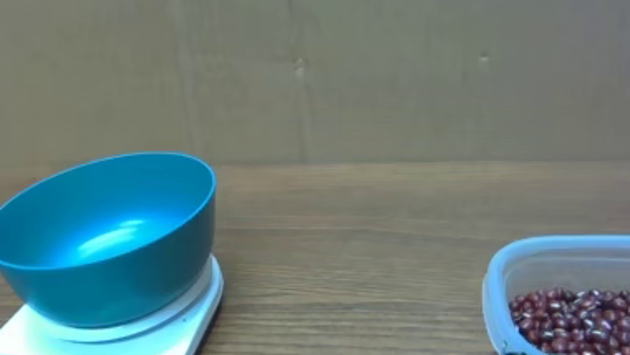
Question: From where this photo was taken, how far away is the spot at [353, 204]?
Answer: I'd say 55.2 centimetres.

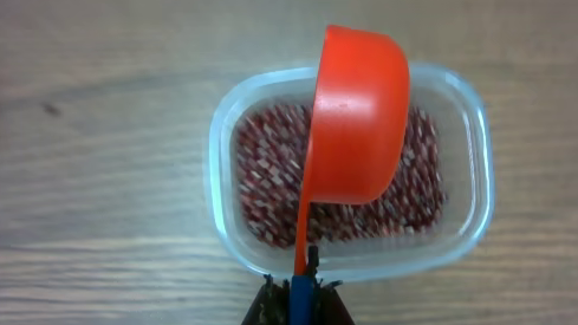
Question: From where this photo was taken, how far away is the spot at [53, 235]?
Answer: I'd say 27.5 centimetres.

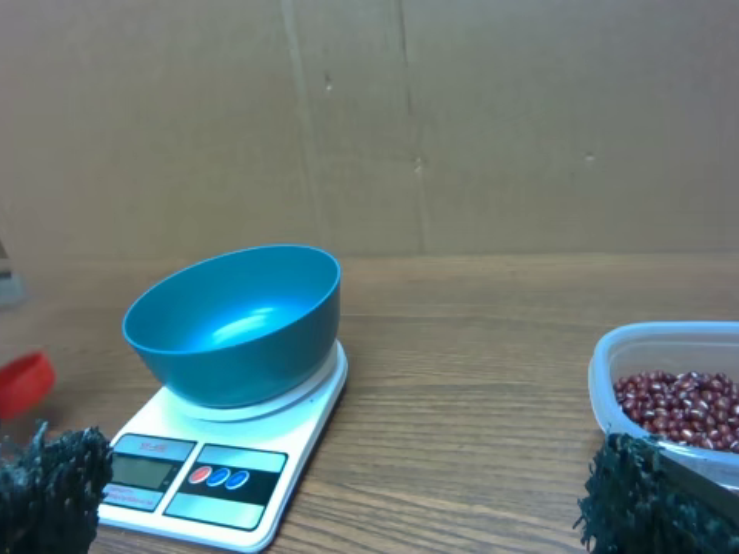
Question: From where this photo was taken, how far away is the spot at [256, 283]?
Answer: I'd say 46.1 centimetres.

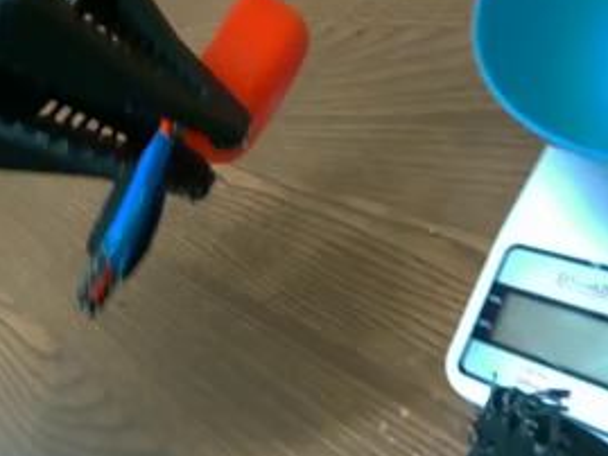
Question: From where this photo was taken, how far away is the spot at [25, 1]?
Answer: I'd say 16.1 centimetres.

